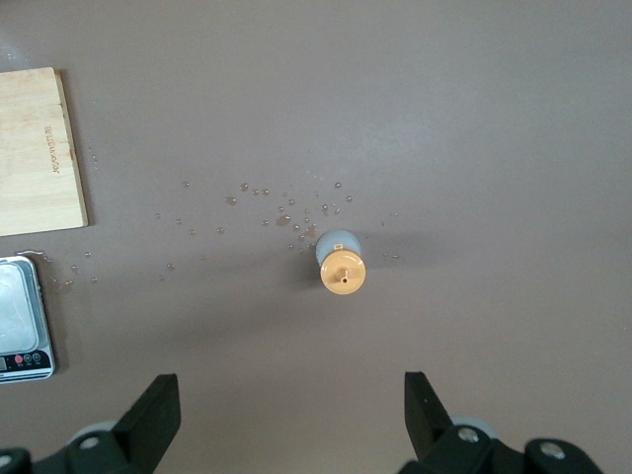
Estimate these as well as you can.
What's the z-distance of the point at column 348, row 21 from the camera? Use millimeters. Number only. 563
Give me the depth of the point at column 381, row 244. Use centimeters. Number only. 60
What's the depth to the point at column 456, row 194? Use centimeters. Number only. 59
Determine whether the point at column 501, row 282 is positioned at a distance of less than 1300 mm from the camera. Yes
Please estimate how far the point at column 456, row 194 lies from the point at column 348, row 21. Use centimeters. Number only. 31
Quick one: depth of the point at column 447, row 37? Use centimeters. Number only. 56
